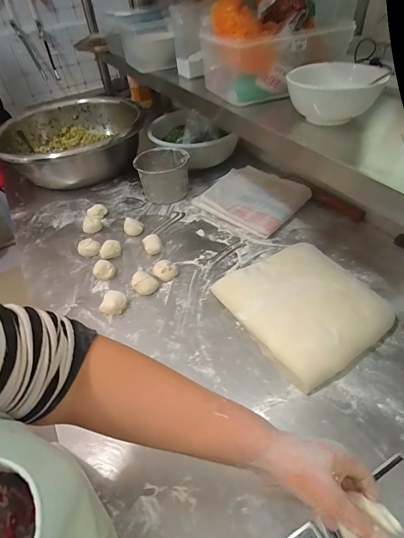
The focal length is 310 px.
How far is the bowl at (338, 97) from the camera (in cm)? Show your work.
Edge pixels: (286, 77), (390, 77)
Actual span ≈ 17.5 cm
Span in pixels = 390 - 286 = 104 px
Distance = focal length · actual span / span in pixels = 310 · 17.5 / 104 = 52.2 cm
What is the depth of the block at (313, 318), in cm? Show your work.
Edge pixels: (251, 264), (343, 370)
Actual span ≈ 26.5 cm
Span in pixels = √((343 - 251)² + (370 - 264)²) = 140 px
Distance = focal length · actual span / span in pixels = 310 · 26.5 / 140 = 58.7 cm
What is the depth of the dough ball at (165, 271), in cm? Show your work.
Edge pixels: (152, 271), (178, 271)
Actual span ≈ 5.8 cm
Span in pixels = 178 - 152 = 26 px
Distance = focal length · actual span / span in pixels = 310 · 5.8 / 26 = 69.2 cm
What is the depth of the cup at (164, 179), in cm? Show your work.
Edge pixels: (161, 147), (161, 204)
Actual span ≈ 16.8 cm
Span in pixels = 204 - 147 = 57 px
Distance = focal length · actual span / span in pixels = 310 · 16.8 / 57 = 91.4 cm
